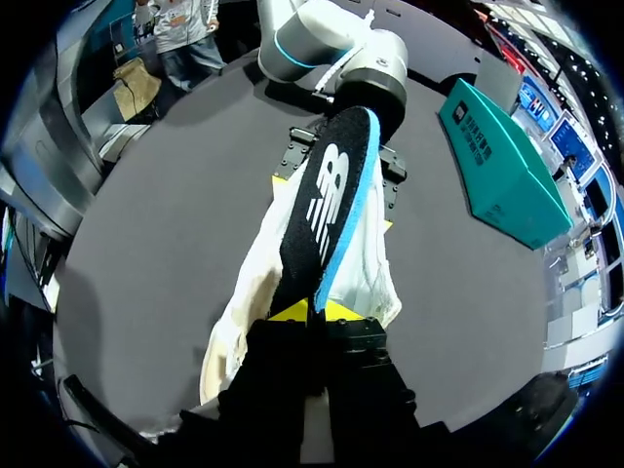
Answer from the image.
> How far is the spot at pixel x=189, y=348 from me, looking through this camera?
14.5cm
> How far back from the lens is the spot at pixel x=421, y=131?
38.4cm
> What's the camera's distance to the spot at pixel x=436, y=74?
157.9cm
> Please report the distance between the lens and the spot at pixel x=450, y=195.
30.1cm
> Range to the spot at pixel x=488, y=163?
25.7cm
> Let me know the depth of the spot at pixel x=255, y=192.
23.7cm
